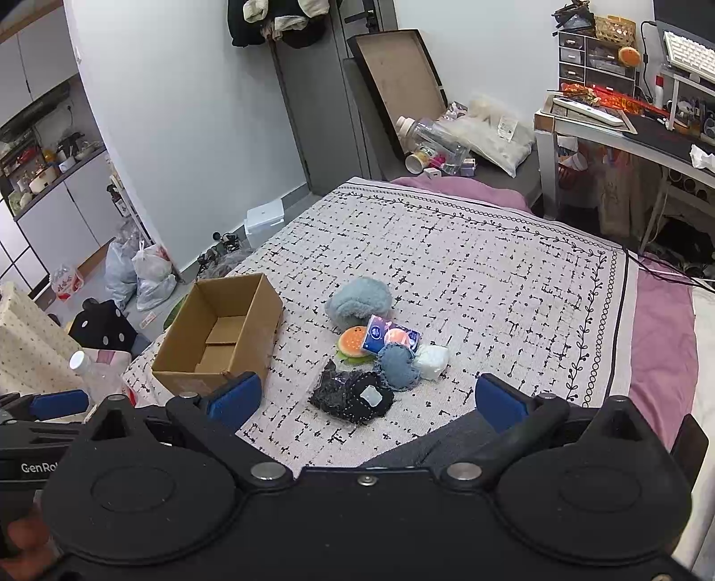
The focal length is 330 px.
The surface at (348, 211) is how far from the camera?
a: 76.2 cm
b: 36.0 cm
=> a: 76.2 cm
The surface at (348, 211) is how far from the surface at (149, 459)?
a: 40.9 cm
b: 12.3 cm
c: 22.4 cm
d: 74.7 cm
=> d: 74.7 cm
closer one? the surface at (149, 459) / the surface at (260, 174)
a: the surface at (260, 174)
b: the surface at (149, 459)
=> b: the surface at (149, 459)
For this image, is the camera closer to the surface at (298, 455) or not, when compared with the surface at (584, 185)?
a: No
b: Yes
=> b: Yes
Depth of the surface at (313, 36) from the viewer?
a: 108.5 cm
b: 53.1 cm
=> a: 108.5 cm
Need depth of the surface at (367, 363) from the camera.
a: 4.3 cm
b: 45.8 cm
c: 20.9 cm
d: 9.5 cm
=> b: 45.8 cm
